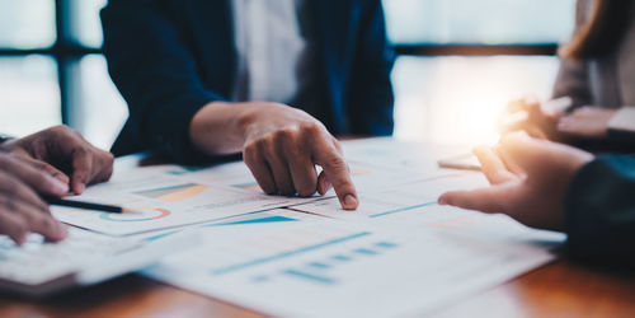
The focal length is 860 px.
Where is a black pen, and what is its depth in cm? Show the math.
Pixel: (88, 205)
Edge pixels: (45, 199), (132, 211)
Size in the image = sqrt((132 - 45)**2 + (211 - 199)**2) = 88 px
Real size ~ 9.5 cm
Distance from the camera = focal length * real size / size in the image = 860 * 9.5 / 88 = 92.8 cm
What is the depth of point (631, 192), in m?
0.79
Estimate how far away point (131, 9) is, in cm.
140.8
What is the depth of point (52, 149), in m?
1.10
